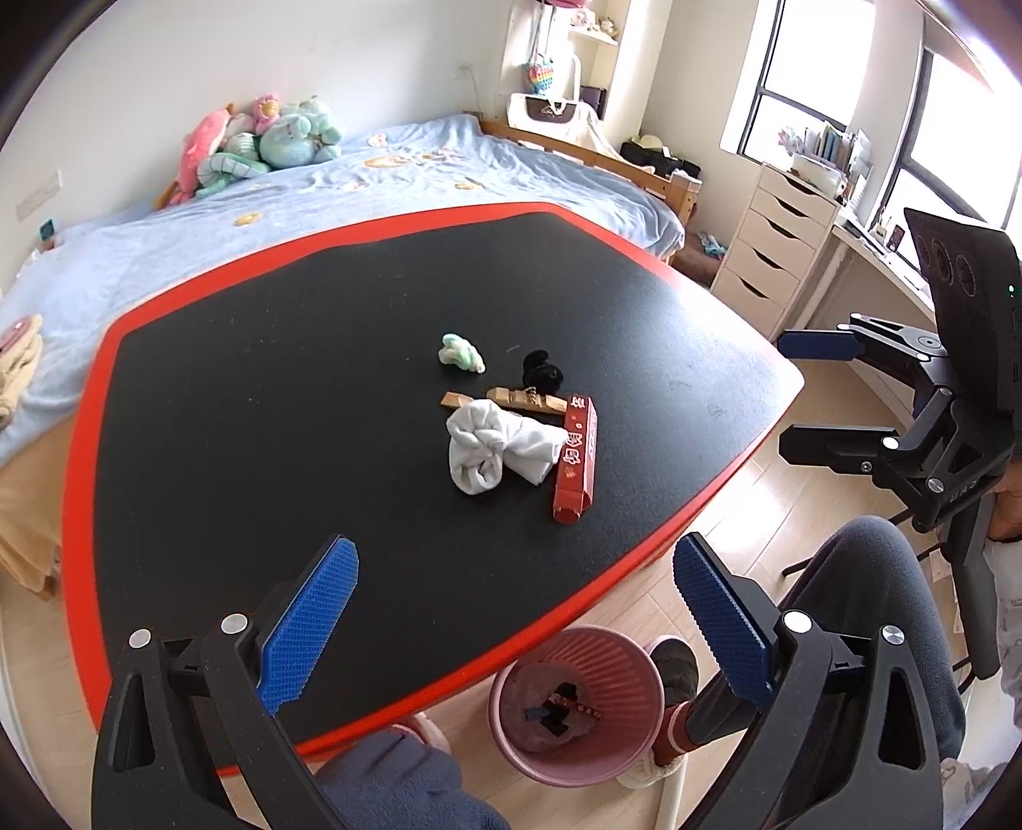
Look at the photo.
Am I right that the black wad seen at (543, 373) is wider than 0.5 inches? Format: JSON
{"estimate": true}
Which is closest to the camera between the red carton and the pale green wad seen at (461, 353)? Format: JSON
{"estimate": "red carton"}
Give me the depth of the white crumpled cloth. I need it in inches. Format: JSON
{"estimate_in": 8.3}
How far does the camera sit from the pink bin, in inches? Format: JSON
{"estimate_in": 20.4}
